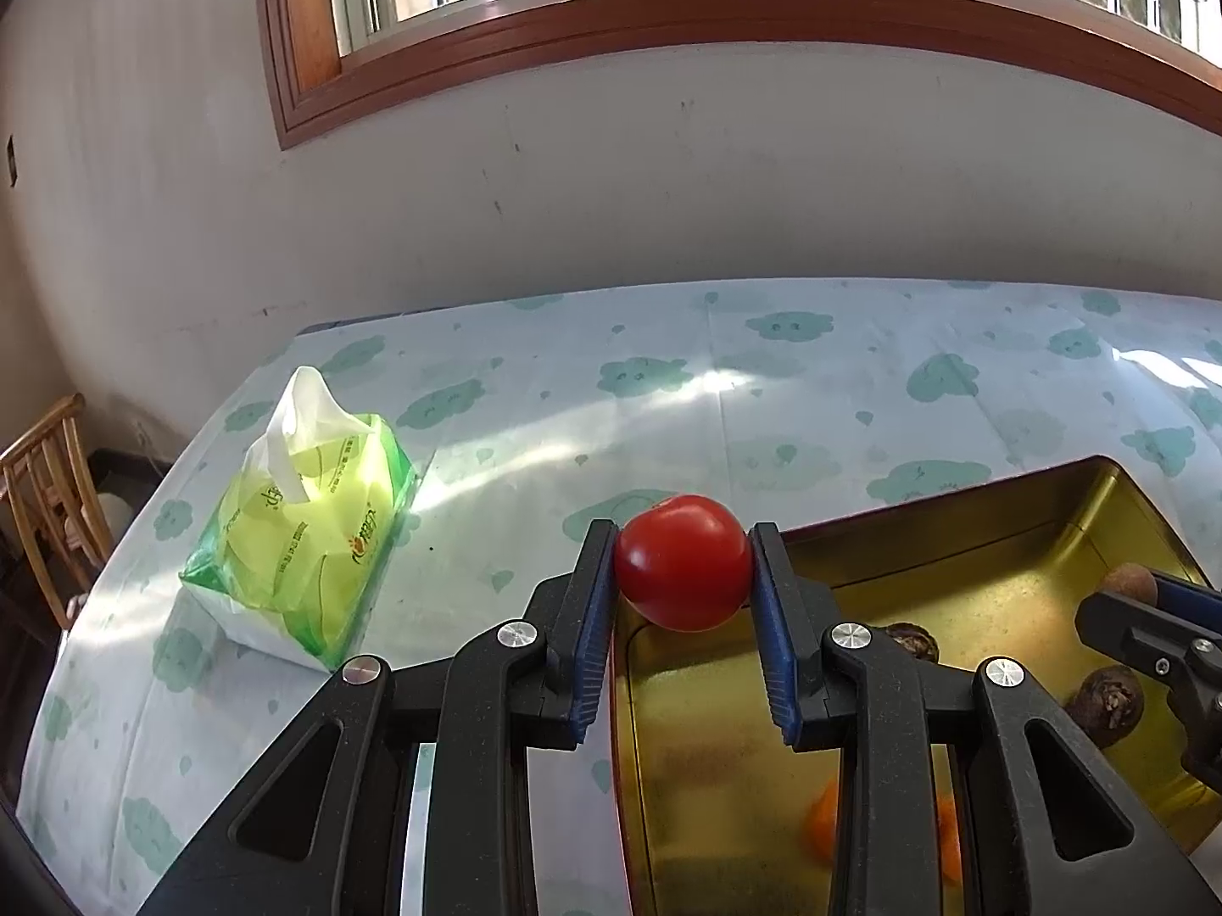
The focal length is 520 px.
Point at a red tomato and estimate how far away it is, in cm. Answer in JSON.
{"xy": [680, 558], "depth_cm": 10.2}
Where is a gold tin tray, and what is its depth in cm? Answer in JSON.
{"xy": [991, 566], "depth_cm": 20.7}
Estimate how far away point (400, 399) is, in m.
0.358
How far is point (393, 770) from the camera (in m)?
0.055
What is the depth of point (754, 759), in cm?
15.5
